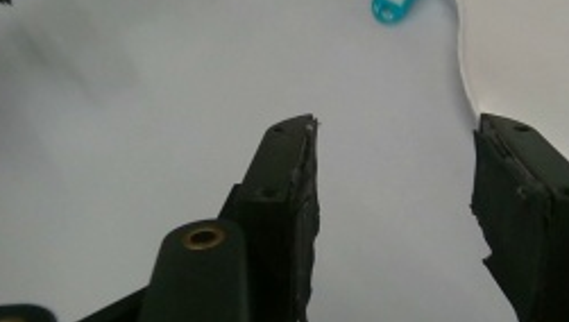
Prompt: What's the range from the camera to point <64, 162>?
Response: Estimated at 13.0 inches.

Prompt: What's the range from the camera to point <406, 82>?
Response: Estimated at 9.3 inches.

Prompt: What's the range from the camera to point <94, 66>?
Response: Estimated at 13.7 inches.

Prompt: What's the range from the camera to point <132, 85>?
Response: Estimated at 12.8 inches.

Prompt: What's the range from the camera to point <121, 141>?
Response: Estimated at 12.3 inches.

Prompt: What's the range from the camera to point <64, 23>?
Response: Estimated at 15.0 inches.

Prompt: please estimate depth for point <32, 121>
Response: Its depth is about 14.0 inches.

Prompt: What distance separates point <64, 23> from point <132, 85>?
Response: Estimated: 3.9 inches.

